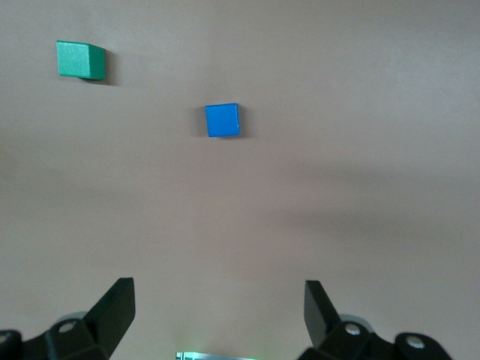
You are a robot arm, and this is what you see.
* **fingers to the green cube seen at (79, 58) forward along the gripper's pointing direction (cm):** 29.6
* **fingers to the blue cube seen at (223, 120) forward along the gripper's pointing direction (cm):** 31.1
* **left or right from the fingertips to the green cube seen at (79, 58):** left
